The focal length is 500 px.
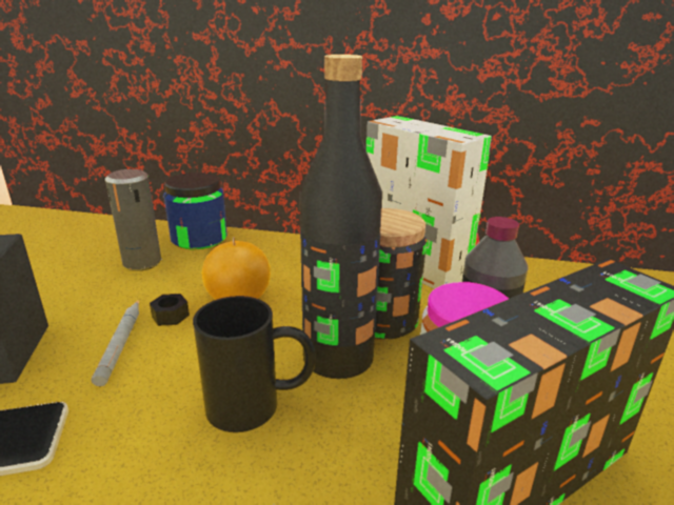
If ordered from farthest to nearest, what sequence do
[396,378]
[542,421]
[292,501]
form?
[396,378] > [292,501] > [542,421]

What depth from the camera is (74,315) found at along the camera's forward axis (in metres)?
0.600

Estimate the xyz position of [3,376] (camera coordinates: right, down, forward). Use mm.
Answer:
(-324, 120, 485)

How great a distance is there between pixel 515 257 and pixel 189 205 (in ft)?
1.511

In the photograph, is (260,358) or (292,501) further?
(260,358)

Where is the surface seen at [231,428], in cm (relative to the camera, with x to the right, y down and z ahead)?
(-9.3, 15.4, 43.6)

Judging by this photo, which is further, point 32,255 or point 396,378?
point 32,255

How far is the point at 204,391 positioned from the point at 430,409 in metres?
0.220

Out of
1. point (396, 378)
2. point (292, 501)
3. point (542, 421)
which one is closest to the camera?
point (542, 421)

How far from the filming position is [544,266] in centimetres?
72.8

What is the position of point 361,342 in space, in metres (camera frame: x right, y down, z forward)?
(0.024, 0.089, 0.492)

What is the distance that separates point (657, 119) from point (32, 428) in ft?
3.256

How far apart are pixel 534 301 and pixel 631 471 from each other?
0.193 metres

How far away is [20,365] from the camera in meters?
0.501

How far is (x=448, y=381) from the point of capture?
27.7 cm

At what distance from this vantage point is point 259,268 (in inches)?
23.36

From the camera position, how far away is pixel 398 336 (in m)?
0.557

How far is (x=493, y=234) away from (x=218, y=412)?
0.307m

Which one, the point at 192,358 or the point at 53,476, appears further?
the point at 192,358

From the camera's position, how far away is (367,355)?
0.506 meters

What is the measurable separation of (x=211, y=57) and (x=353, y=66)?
2.205 ft

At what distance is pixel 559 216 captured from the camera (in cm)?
96.1

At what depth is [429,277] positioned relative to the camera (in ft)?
2.183
